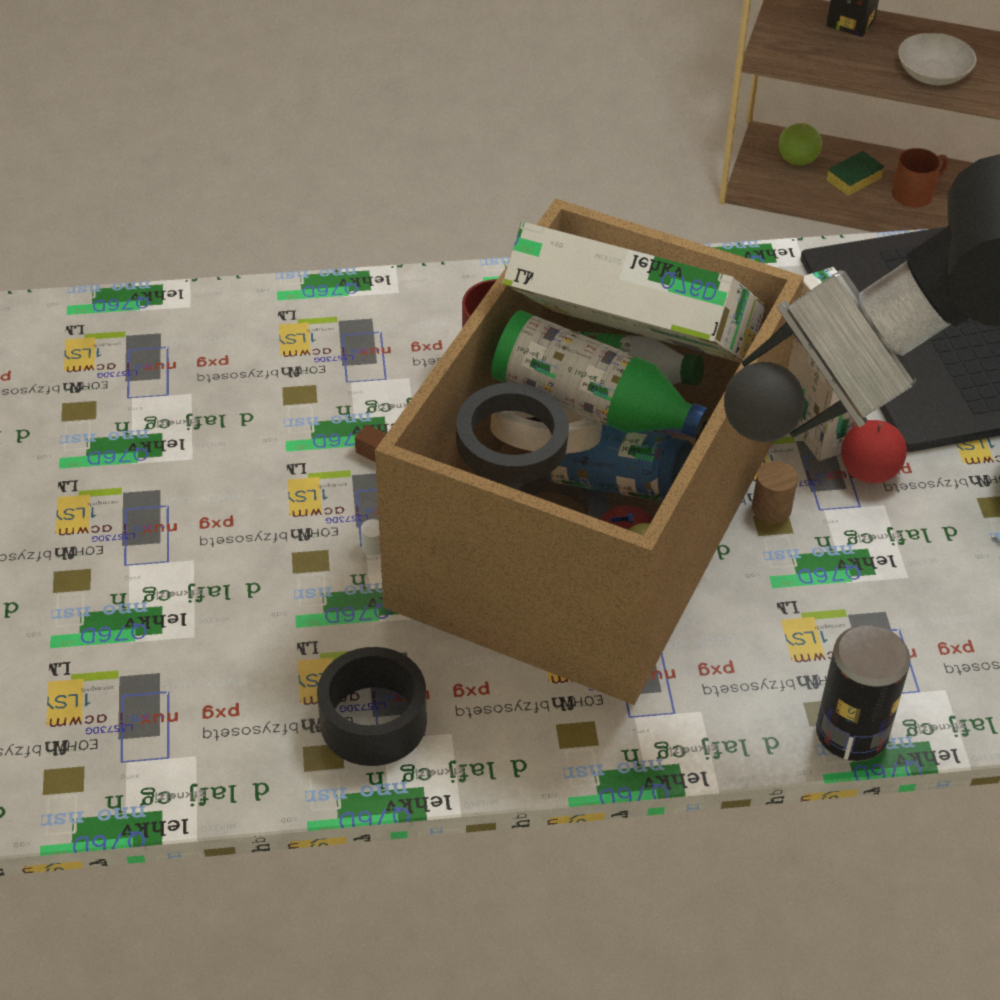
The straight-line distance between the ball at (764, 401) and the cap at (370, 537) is forty-six centimetres.
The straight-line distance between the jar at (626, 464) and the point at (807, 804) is one hundred two centimetres.
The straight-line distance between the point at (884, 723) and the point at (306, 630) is fifty-four centimetres.
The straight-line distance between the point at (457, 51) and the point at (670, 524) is two hundred forty-two centimetres.
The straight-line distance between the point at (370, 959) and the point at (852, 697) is one hundred eight centimetres.
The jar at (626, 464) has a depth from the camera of one hundred eighty-three centimetres.
